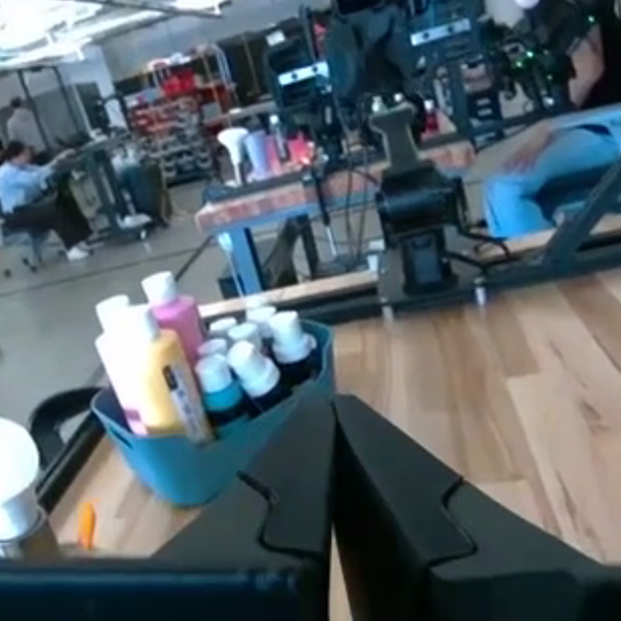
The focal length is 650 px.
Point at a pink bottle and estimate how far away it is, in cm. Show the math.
Position in the image: (175, 310)
Edge pixels: (149, 277), (201, 342)
Span in pixels = √((201 − 149)² + (342 − 277)²) = 83 px
Real span ≈ 7.3 cm
Distance = focal length × real span ÷ span in pixels = 650 × 7.3 ÷ 83 = 57.2 cm
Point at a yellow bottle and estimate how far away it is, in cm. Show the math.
Position in the image: (153, 366)
Edge pixels: (126, 309), (177, 435)
Span in pixels = √((177 − 126)² + (435 − 309)²) = 136 px
Real span ≈ 10.5 cm
Distance = focal length × real span ÷ span in pixels = 650 × 10.5 ÷ 136 = 50.2 cm
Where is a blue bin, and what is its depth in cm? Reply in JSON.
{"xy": [183, 469], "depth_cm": 50.2}
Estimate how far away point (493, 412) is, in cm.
53.7
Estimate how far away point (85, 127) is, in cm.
527.6
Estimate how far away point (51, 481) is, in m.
0.602
